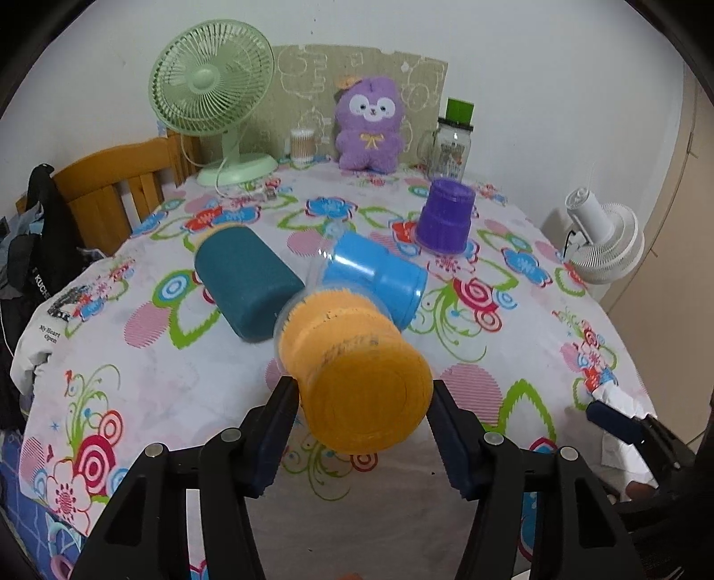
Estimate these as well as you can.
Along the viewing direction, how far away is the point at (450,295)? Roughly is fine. 27 centimetres.
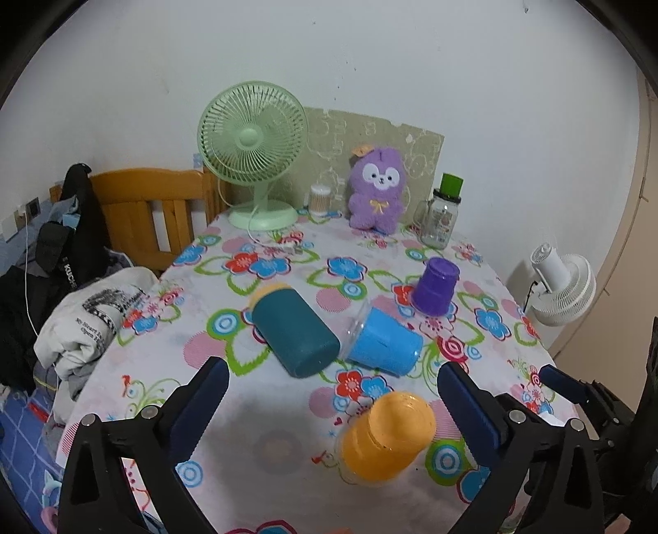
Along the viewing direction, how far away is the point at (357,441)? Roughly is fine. 17 centimetres.
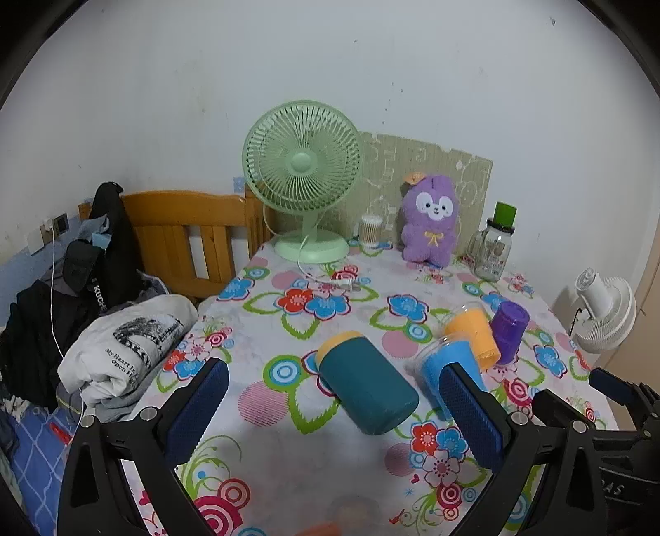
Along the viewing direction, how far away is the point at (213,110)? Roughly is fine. 51 centimetres.
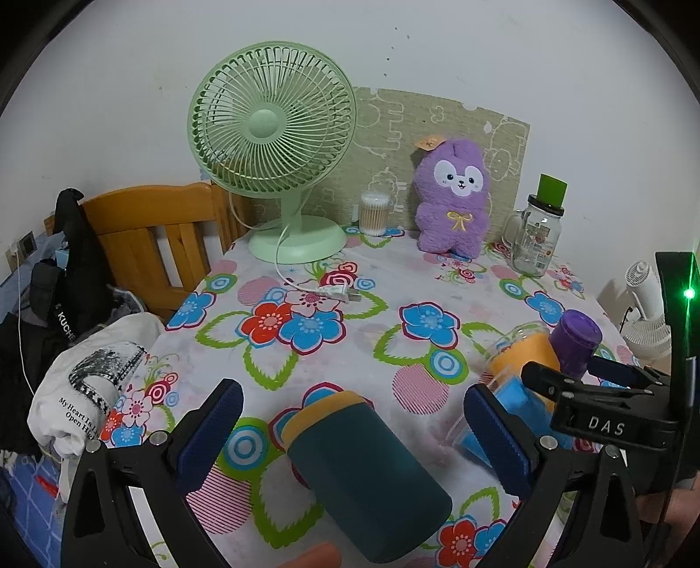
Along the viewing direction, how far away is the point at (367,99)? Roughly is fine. 39 centimetres.
